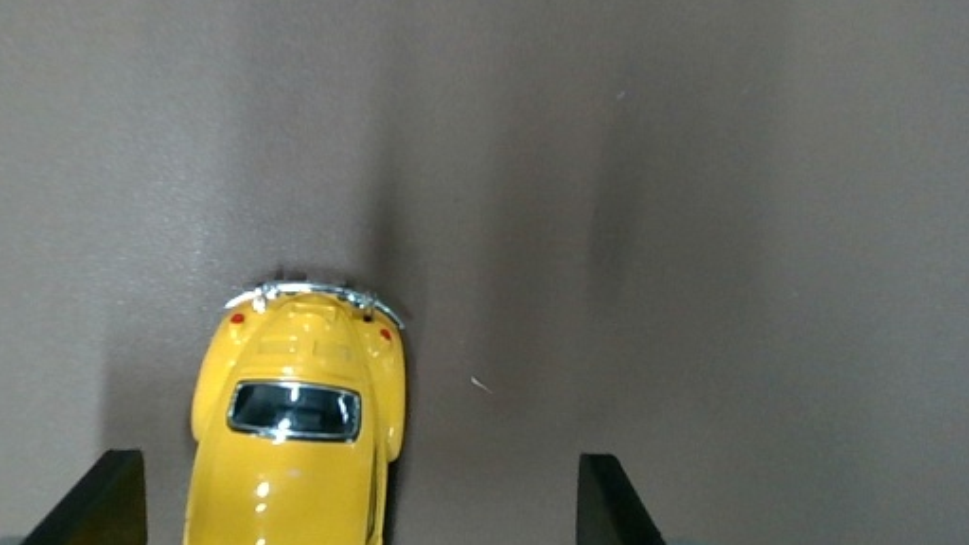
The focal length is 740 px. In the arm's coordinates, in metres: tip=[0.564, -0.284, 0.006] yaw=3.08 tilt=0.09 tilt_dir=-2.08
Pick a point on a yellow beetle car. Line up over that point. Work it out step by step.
Yellow beetle car: at (298, 411)
Going straight down, the gripper lands at: (364, 470)
Error right in the picture ~ -0.012 m
Error up in the picture ~ 0.020 m
Picture right, in the arm's axes = (cos(yaw), sin(yaw)) = (cos(3.08), sin(3.08)) = (-0.998, 0.062)
Picture up, in the arm's axes = (-sin(yaw), cos(yaw)) = (-0.062, -0.998)
Move = error right * picture right + error up * picture up = -0.012 * (-0.998, 0.062) + 0.020 * (-0.062, -0.998) = (0.011, -0.021) m
New position = tip + move = (0.564, -0.284) + (0.011, -0.021) = (0.575, -0.305) m
Distance to move = sqrt(0.011**2 + (-0.021)**2) = 0.024 m
Lined up already (within 0.02 m)? 0.024 >= 0.02, so no
